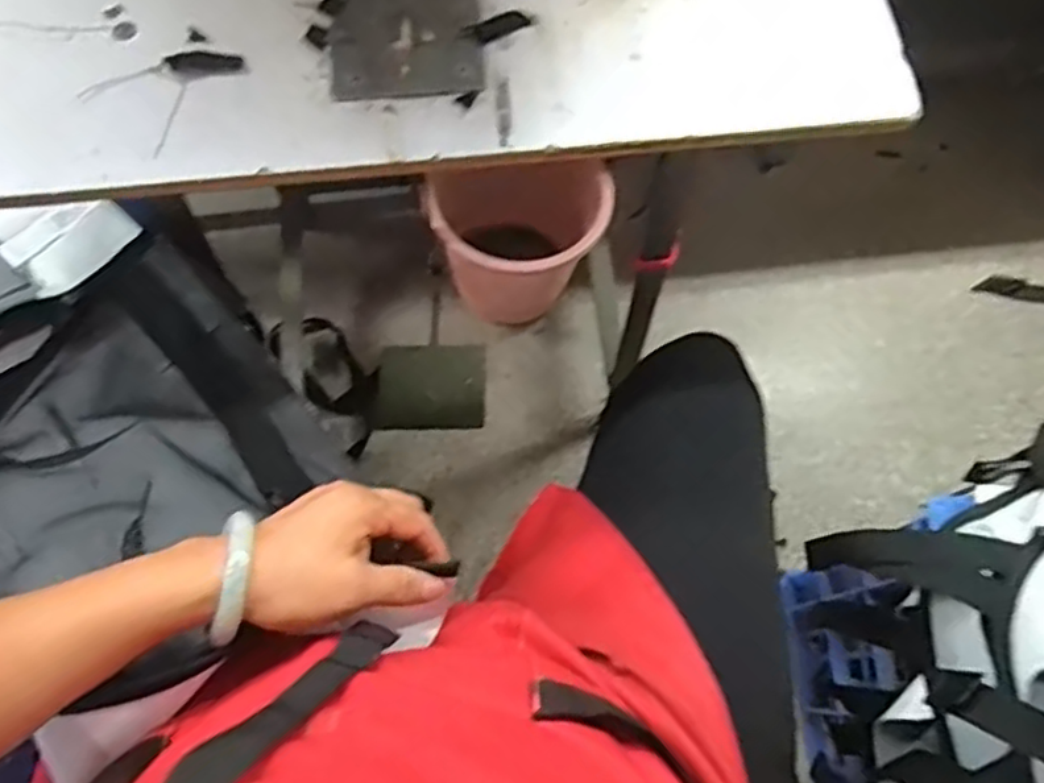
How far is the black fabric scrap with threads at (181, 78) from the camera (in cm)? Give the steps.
Edge pixels: (149, 155), (247, 64)
Actual size ≈ 8.3 cm
Size in the image = √((247 − 149)² + (155 − 64)²) = 134 px
Focal length ≈ 810 px
Depth = focal length × actual size / size in the image = 810 × 8.3 / 134 = 50.2 cm
